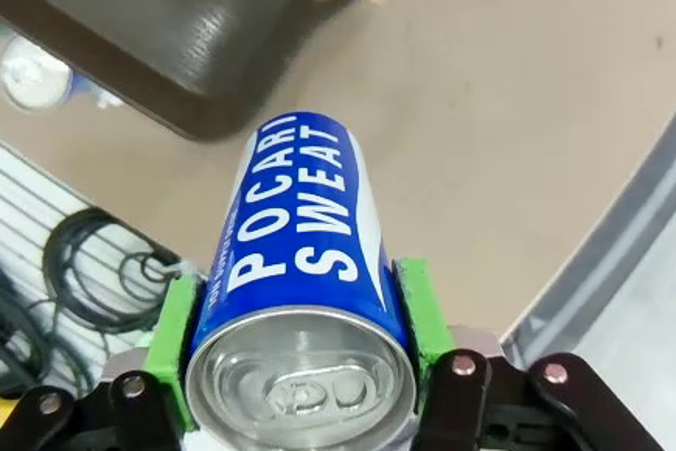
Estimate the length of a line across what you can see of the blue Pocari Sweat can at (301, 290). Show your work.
Physical span ~ 4.4 cm
Edges: (202, 307), (392, 276)
Span in the image = sqrt((392 - 202)**2 + (307 - 276)**2) = 193 px
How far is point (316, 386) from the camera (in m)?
0.112
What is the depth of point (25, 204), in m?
0.617
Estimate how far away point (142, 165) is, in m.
0.481
